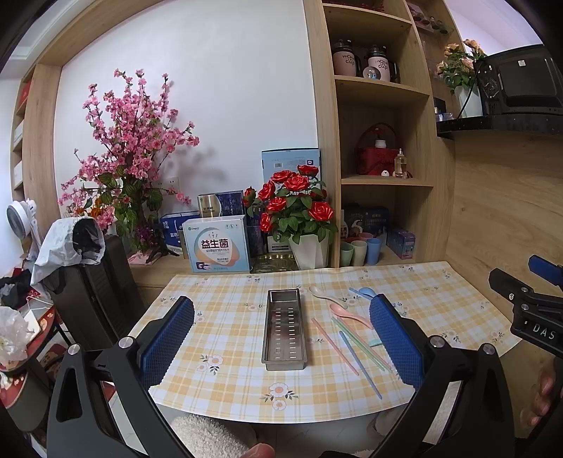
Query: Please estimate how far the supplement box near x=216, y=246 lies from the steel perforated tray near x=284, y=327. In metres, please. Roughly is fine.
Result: 0.49
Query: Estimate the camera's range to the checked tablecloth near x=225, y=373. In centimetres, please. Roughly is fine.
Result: 41
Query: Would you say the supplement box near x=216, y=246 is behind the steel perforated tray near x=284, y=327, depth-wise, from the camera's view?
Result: Yes.
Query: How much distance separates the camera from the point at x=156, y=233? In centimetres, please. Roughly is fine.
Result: 108
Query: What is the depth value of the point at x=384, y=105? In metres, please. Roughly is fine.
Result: 0.84
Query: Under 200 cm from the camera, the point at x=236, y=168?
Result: Yes.
